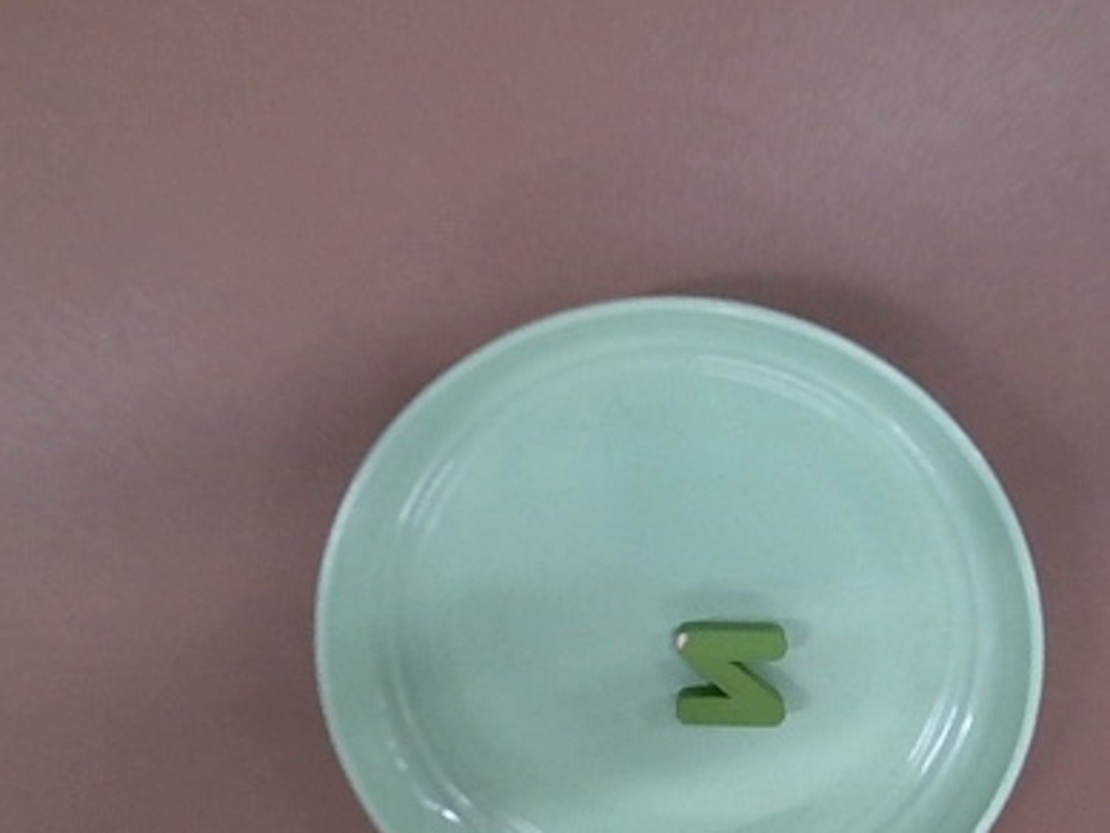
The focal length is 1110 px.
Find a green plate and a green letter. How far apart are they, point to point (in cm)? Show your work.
Green plate: at (509, 523), depth ≈ 31.4 cm
Green letter: at (731, 674), depth ≈ 31.6 cm
Offset across the image ≈ 7.7 cm
Depth offset = 31.6 - 31.4 = 0.2 cm
Distance = √(offset across the image² + depth offset²) = √(7.7² + 0.2²) = 7.7 cm
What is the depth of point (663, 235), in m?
0.30
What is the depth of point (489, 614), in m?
0.32
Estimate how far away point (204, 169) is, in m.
0.30
